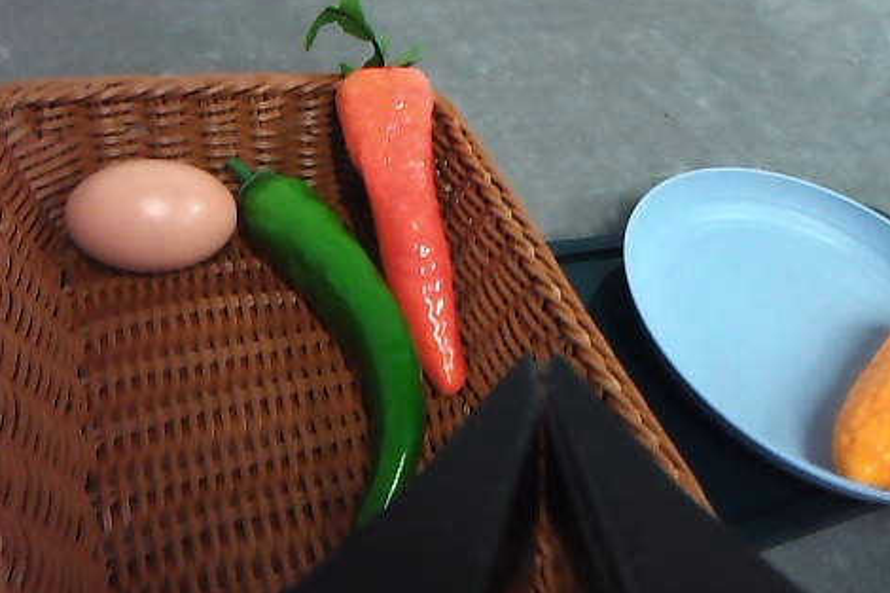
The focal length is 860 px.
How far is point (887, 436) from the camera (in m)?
0.357
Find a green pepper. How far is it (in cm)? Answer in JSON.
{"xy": [294, 230], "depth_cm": 34.1}
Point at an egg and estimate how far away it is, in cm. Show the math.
Location: (139, 215)
Endpoints: (150, 160), (150, 271)
Span in the image = 271 − 160 = 111 px
Real span ≈ 4.2 cm
Distance = focal length × real span / span in the image = 860 × 4.2 / 111 = 32.5 cm
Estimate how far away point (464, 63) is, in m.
0.555
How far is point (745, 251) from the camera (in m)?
0.478
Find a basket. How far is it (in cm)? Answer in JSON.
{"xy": [152, 451], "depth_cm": 28.4}
